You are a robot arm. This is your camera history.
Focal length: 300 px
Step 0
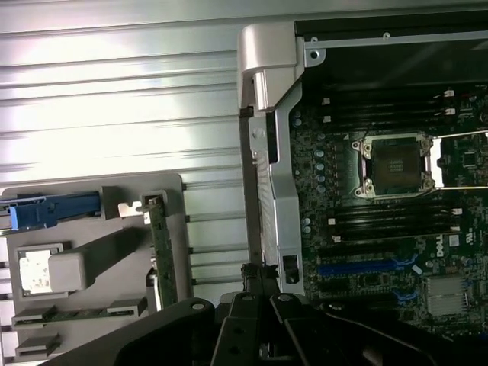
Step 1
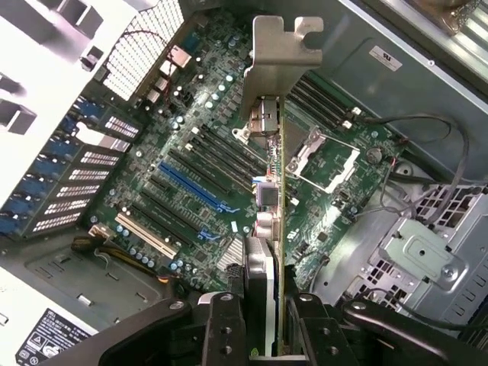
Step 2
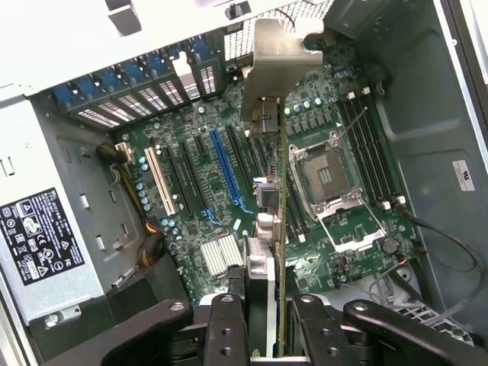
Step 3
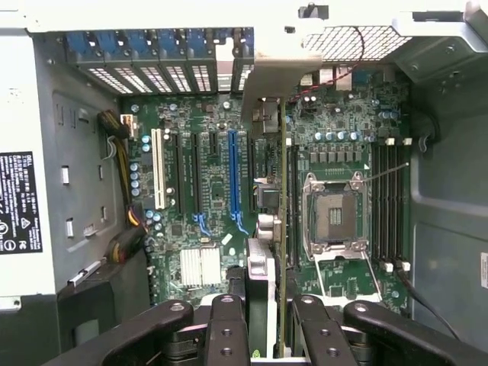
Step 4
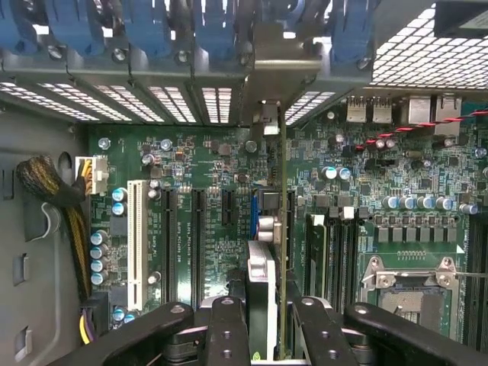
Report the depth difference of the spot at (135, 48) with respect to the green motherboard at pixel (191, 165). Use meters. -0.112
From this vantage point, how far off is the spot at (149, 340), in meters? 0.086
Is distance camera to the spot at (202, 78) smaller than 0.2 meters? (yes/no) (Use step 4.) Yes.
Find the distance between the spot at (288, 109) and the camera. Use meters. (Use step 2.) 0.376
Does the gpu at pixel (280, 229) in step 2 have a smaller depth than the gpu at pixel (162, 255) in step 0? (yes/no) Yes.
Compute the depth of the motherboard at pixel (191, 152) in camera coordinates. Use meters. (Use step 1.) 0.377
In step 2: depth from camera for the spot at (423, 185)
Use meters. 0.348
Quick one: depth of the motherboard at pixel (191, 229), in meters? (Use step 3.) 0.340
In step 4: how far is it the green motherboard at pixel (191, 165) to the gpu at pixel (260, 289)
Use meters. 0.114
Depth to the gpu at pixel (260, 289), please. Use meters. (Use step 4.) 0.119
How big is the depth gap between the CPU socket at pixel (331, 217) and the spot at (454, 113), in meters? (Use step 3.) 0.065
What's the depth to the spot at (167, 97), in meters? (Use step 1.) 0.349
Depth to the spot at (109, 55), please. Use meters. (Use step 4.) 0.097
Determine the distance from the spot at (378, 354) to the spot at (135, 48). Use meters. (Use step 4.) 0.125
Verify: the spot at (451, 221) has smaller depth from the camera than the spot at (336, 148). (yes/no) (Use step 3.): Yes.
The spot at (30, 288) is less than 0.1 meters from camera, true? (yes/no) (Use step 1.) No.
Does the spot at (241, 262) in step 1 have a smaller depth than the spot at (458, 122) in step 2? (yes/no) No.
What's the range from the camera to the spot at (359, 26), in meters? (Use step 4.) 0.087
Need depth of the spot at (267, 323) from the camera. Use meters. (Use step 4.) 0.119
